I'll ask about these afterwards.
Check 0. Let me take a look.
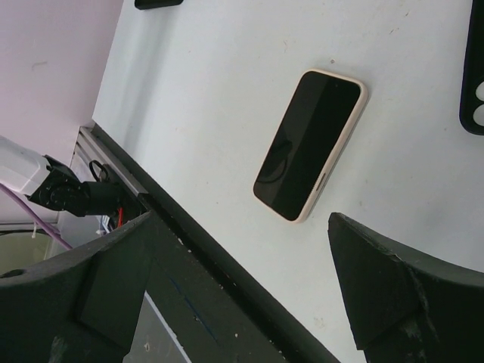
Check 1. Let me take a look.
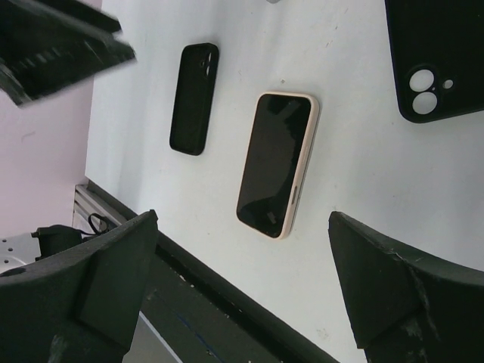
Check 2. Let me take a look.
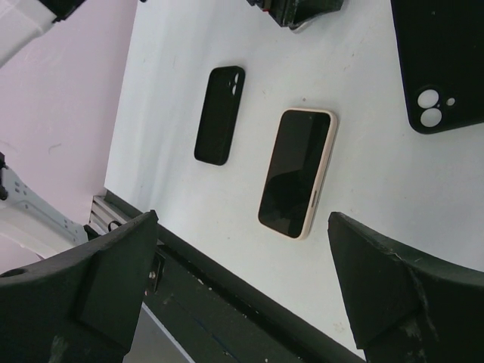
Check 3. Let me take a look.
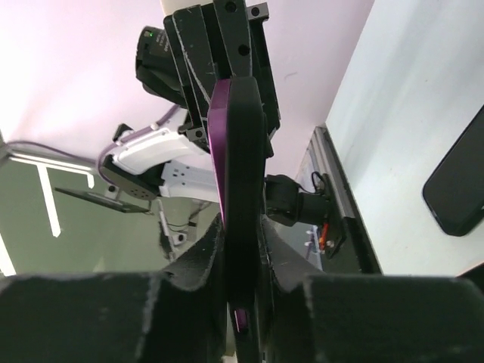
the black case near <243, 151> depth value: 9.1 centimeters
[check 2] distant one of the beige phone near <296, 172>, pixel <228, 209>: pixel <228, 209>
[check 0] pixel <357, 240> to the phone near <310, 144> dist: 19.3 centimeters
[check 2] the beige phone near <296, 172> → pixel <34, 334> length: 30.3 centimeters
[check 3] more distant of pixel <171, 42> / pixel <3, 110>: pixel <3, 110>
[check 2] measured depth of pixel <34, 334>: 6.4 centimeters
